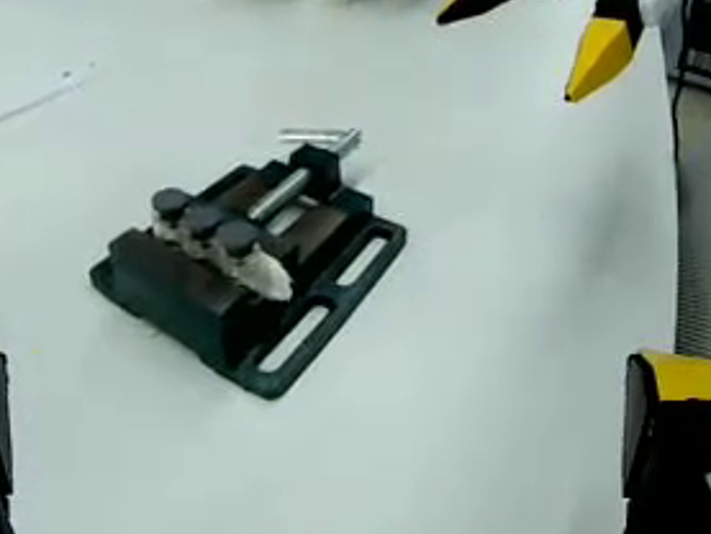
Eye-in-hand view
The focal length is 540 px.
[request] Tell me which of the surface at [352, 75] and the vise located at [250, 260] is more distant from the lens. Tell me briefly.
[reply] the surface at [352, 75]
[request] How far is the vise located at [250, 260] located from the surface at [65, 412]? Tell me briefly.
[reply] Straight line: 121 millimetres.
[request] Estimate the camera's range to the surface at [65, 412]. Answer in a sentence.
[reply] Its depth is about 232 millimetres.
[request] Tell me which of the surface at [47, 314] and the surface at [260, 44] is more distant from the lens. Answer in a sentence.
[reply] The surface at [260, 44] sits farther back.
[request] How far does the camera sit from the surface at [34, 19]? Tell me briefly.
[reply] About 651 millimetres.
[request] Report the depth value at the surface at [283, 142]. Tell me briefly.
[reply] 436 millimetres, roughly.
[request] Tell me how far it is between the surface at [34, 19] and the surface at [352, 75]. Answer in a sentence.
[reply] That's roughly 519 millimetres.
